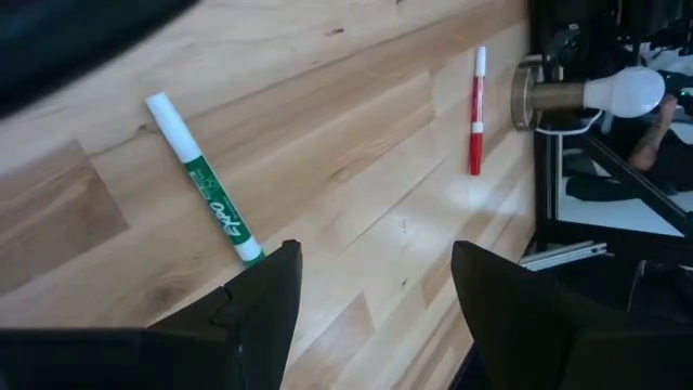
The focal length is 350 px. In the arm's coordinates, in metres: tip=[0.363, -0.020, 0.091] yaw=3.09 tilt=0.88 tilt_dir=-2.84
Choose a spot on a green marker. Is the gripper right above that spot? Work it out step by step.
Green marker: pixel (206, 192)
Spot straight below the gripper: (225, 227)
Error right in the image: about -0.009 m
Error up in the image: about 0.018 m
Image right, in the arm's axes = (cos(yaw), sin(yaw)) = (cos(3.09), sin(3.09)) = (-0.999, 0.052)
Image up, in the arm's axes = (-sin(yaw), cos(yaw)) = (-0.052, -0.999)
Move = error right * image right + error up * image up = -0.009 * (-0.999, 0.052) + 0.018 * (-0.052, -0.999) = (0.008, -0.018) m
Target = tip + move = (0.363, -0.020) + (0.008, -0.018) = (0.371, -0.038) m
Length of the move = sqrt(0.008^2 + (-0.018)^2) = 0.01970 m
Lined up (within 0.02 m)? 0.01970 < 0.02, so yes
